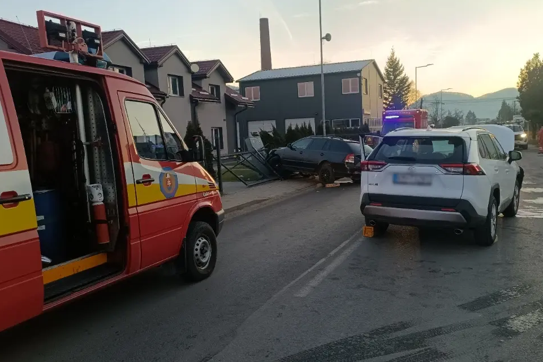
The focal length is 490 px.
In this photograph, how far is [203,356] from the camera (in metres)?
3.88

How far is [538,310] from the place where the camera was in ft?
14.7

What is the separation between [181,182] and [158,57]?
2236 cm

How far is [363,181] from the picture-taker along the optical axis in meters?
7.42

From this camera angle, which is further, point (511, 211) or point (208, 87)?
point (208, 87)

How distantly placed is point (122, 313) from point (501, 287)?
4.03 meters

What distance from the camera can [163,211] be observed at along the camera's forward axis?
520cm

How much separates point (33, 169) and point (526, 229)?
7.45 meters

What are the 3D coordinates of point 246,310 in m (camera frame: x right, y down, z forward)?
(-0.25, 1.29, 4.86)

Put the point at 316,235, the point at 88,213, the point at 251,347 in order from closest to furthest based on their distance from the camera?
1. the point at 251,347
2. the point at 88,213
3. the point at 316,235

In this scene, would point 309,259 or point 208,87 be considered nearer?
point 309,259

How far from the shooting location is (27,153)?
4.88 m

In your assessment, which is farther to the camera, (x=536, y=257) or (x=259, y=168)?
(x=259, y=168)

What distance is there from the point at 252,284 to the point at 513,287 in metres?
2.92

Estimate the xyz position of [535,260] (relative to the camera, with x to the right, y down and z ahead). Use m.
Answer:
(3.46, 1.04, 6.20)

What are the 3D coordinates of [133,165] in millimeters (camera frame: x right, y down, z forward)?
(-1348, -153, 4864)

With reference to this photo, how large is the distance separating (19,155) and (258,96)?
4205 centimetres

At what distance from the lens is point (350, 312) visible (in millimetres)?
4663

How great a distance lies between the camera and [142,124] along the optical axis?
17.2 ft

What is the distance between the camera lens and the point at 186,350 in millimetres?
4004

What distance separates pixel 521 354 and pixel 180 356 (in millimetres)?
2661

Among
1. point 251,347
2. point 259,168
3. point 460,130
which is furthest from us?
point 259,168

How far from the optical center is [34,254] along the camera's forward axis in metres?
3.79
